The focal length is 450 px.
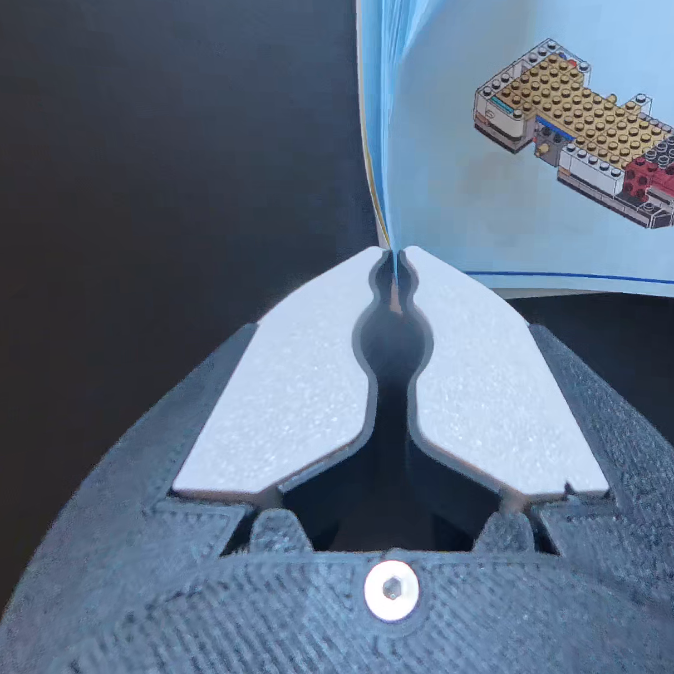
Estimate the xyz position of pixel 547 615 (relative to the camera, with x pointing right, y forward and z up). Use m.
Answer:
(0.023, 0.049, -0.029)

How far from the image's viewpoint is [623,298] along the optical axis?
169 mm

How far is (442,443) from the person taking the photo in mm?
72

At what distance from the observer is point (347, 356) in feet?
0.29

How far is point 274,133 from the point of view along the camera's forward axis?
132 millimetres

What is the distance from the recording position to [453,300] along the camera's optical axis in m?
0.10

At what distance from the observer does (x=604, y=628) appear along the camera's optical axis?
0.157 ft

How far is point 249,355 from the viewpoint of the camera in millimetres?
91

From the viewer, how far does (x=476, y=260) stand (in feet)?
0.49

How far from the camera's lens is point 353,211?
0.14 m

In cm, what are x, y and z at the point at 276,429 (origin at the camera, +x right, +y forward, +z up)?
(-0.9, 7.7, -1.4)

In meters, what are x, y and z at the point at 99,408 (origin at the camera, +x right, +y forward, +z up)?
(-0.071, 0.152, -0.020)
